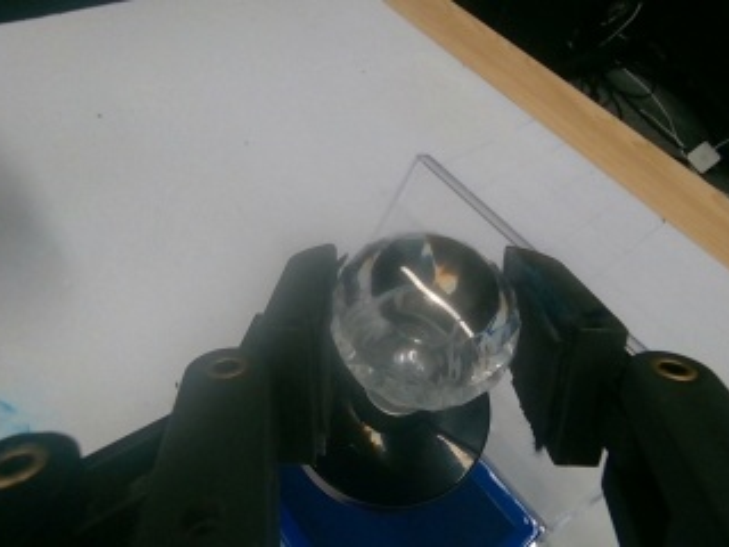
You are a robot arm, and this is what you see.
Q: How far back from the lens is the surface at x=397, y=158? Roughly is fine.
A: 13 inches.
Q: what is distance of the surface at x=345, y=431 to the camera
Roughly is fine.
A: 4 inches.
Q: depth of the surface at x=433, y=64
Roughly is fine.
A: 16 inches.
Q: Which is closer to where the photo was taken from, the surface at x=677, y=507 or the surface at x=691, y=149?
A: The surface at x=677, y=507.
